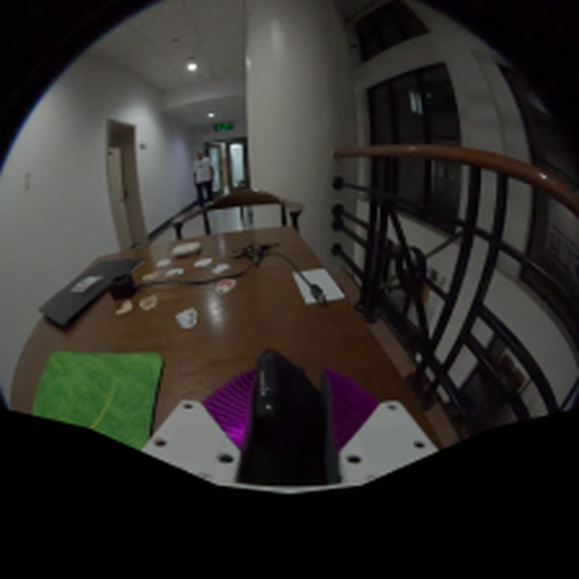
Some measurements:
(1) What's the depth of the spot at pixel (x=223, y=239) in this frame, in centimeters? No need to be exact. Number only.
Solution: 60
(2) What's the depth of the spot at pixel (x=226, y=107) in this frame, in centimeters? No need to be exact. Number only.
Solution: 367
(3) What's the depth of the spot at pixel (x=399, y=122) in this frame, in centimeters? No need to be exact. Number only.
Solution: 333
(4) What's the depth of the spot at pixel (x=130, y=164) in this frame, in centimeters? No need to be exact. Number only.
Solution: 236
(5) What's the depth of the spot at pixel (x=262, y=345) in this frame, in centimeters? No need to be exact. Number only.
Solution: 25
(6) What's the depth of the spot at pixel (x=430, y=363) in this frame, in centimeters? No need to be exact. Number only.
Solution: 68
